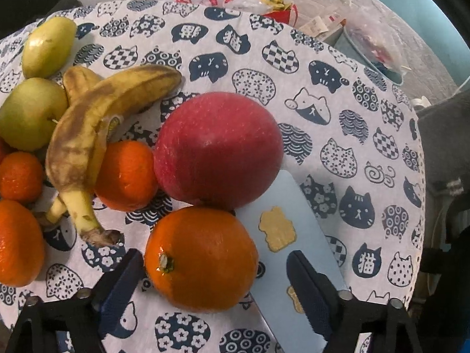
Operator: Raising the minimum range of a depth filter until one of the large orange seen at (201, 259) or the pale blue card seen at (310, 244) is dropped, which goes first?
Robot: The large orange.
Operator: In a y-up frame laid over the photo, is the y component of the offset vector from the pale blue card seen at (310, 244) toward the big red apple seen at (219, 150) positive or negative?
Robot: Positive.
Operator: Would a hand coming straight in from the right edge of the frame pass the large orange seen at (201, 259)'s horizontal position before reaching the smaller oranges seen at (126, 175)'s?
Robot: Yes.
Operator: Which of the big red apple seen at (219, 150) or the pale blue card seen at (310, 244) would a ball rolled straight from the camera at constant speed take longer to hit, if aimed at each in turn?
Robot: The pale blue card.
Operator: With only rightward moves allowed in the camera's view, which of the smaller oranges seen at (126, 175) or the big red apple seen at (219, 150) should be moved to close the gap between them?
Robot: The smaller oranges.
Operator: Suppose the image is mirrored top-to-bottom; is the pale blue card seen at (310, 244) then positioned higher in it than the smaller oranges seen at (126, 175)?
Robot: Yes.
